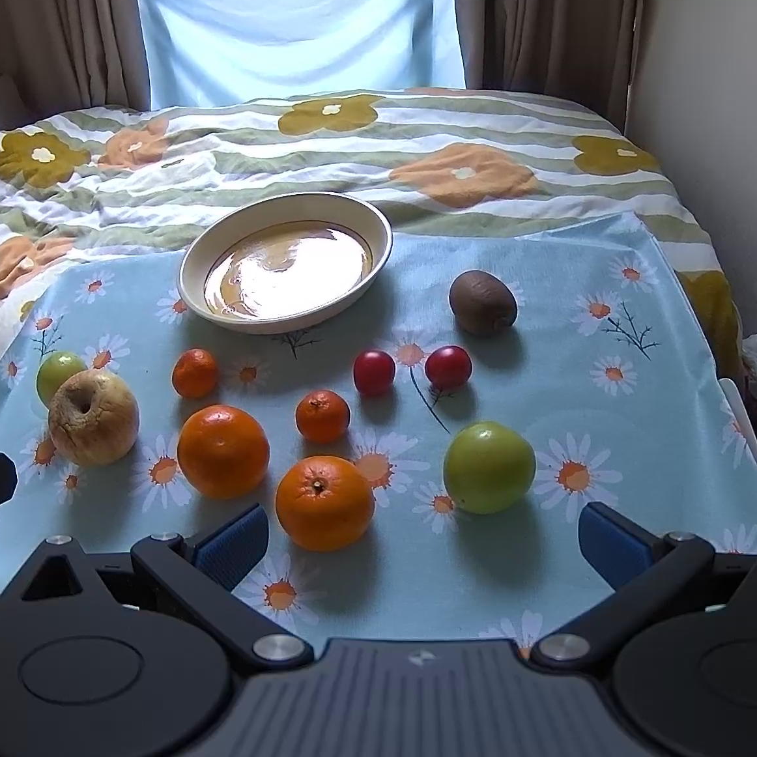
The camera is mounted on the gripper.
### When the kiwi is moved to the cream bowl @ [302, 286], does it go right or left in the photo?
Left

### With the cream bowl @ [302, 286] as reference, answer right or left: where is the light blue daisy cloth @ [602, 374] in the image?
Right

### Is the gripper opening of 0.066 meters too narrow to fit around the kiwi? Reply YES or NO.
NO

